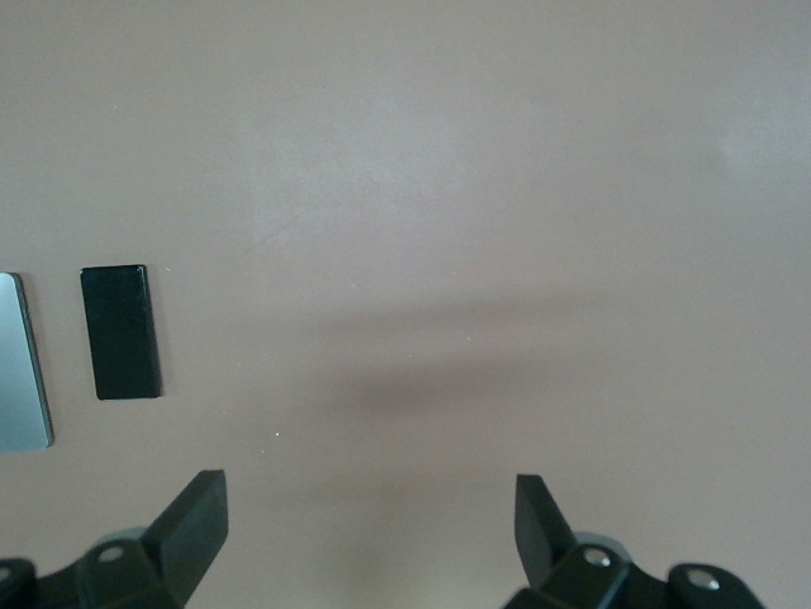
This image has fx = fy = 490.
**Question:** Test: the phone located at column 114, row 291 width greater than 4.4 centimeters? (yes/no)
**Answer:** Yes

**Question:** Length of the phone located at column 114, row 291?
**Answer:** Approx. 15.5 centimeters

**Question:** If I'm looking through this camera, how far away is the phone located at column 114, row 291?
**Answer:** Approx. 55.7 centimeters

